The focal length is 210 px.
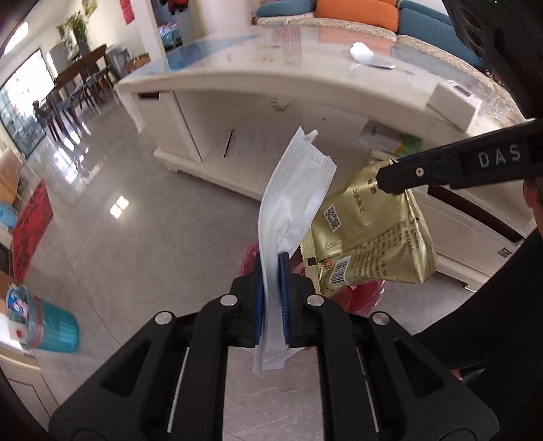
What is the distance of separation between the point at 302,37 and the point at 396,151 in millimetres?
425

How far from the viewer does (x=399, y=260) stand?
0.410 ft

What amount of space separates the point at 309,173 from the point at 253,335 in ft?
0.326

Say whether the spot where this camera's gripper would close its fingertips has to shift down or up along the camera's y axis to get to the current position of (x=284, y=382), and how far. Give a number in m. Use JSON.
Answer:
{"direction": "down", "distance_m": 0.381}

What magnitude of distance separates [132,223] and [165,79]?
0.554 meters

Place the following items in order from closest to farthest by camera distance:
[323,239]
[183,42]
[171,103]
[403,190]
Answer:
1. [403,190]
2. [323,239]
3. [171,103]
4. [183,42]

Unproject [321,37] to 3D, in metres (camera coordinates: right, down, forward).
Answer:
(0.138, -0.486, 0.422)

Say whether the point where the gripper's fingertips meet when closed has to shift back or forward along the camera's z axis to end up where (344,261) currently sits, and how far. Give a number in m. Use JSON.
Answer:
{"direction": "forward", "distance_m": 0.042}

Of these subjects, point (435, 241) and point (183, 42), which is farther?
point (183, 42)

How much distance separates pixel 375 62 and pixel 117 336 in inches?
38.50

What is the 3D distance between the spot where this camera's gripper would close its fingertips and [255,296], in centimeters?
4.9

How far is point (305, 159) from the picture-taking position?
128mm

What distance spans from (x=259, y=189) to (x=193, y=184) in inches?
12.10

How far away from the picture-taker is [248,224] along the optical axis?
2.051 feet

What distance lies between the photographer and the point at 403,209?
0.125m

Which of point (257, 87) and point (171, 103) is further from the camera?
point (171, 103)

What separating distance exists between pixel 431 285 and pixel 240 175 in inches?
26.11

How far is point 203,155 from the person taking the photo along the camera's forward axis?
656 millimetres

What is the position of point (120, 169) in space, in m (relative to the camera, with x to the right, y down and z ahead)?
(-0.803, -0.223, 0.876)

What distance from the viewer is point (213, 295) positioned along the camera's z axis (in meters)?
0.515

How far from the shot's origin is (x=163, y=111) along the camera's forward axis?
1.623 feet

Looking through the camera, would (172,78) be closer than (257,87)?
No

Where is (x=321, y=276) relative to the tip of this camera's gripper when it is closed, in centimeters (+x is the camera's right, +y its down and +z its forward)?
(4.7, 2.8, 6.2)

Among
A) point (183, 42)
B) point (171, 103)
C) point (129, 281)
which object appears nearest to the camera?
point (171, 103)

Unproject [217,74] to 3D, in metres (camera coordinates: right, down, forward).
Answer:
(-0.096, -0.236, 0.296)

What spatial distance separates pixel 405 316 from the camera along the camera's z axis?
43.0cm

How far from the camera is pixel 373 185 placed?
5.49 inches
